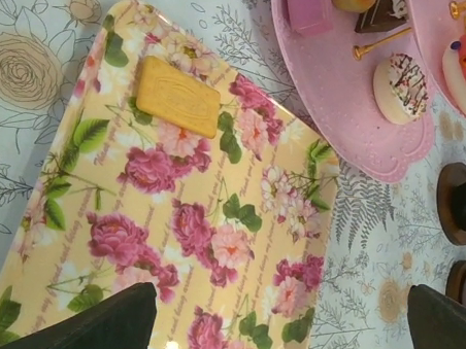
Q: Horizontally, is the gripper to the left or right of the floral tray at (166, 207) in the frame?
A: right
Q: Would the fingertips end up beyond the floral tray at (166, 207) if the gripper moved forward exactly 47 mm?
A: no
